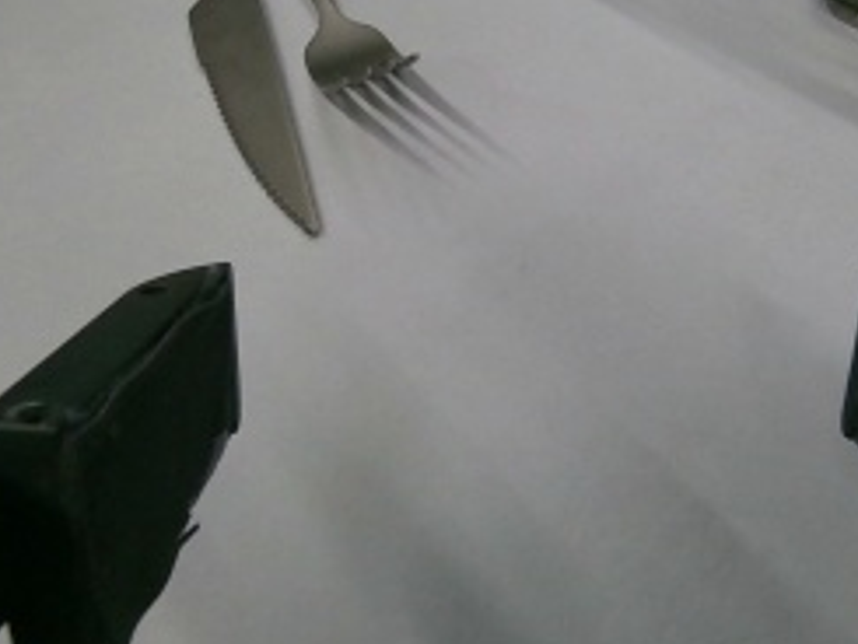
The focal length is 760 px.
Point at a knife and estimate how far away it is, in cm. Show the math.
Location: (232, 29)
Edges: (198, 41), (265, 23)
Size in pixels = √((265 − 198)² + (41 − 23)²) = 69 px
True size ≈ 2.0 cm
Distance = focal length × true size ÷ size in pixels = 760 × 2.0 ÷ 69 = 22.0 cm
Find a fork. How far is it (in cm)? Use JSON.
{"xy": [355, 57], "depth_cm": 20.1}
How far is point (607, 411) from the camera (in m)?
0.135
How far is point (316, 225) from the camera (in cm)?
16.8
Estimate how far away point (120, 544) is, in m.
0.063
